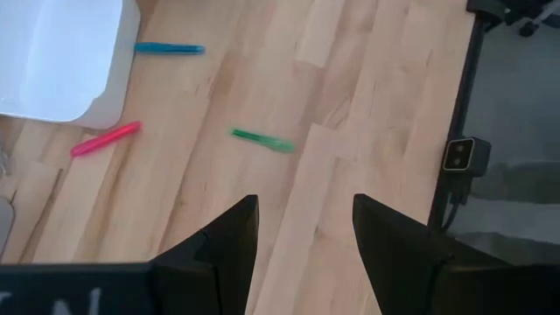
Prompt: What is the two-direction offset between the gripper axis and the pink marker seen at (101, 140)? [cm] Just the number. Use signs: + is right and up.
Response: -23.7, -4.2

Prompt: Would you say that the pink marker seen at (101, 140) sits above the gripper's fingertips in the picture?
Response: yes

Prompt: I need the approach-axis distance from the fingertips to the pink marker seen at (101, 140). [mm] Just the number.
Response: 242

